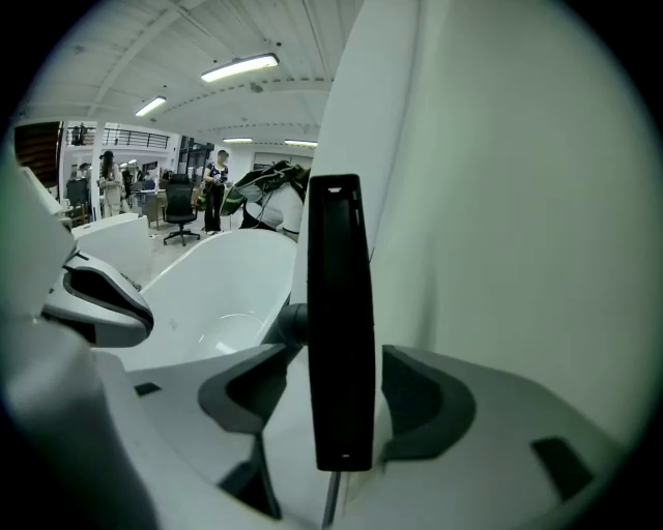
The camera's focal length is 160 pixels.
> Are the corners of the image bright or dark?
The corners are dark, with the picture fading to black there.
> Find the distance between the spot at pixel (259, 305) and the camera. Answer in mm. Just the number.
896
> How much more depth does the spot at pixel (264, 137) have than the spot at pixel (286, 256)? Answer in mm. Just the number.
2553
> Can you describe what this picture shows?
A wide-angle wrist or gripper camera view shows a tall, flat black object upright between grey and black gripper parts, with a white tub-like basin beside it and people and an office chair in a bright room behind.
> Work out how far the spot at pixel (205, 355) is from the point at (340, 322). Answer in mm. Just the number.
951
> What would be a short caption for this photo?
Gripper view beside a white basin
